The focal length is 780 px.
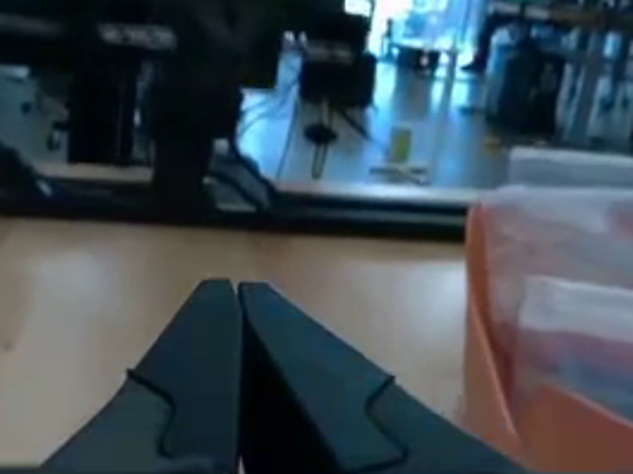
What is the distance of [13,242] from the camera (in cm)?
63.4

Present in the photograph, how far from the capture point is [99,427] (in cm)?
6.3

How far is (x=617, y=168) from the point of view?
50.2 cm

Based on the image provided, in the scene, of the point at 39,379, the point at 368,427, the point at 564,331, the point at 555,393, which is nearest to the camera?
the point at 368,427

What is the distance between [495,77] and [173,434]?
5.357 m

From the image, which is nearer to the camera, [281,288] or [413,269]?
[281,288]

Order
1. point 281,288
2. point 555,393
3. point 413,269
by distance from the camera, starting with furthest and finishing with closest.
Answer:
point 413,269, point 281,288, point 555,393

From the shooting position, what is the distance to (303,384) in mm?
76

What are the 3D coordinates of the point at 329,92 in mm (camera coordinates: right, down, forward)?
(7, -102, 553)

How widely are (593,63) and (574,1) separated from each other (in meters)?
0.438

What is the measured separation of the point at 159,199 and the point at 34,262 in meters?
0.160

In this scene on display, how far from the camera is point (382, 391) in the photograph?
0.251 ft

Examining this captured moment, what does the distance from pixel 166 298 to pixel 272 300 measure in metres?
0.495

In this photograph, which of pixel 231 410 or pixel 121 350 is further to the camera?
pixel 121 350

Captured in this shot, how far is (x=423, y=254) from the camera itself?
2.467 feet

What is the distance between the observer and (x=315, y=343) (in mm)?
86

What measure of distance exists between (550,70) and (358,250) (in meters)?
4.673

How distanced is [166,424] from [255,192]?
703 millimetres

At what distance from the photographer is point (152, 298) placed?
22.78 inches

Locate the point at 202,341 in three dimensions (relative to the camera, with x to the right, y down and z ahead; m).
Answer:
(-0.013, 0.011, 0.085)

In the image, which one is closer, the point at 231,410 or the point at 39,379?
the point at 231,410

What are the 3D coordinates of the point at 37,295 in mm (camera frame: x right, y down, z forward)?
(-204, 44, 547)

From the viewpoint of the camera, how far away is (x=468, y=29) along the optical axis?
17.007ft
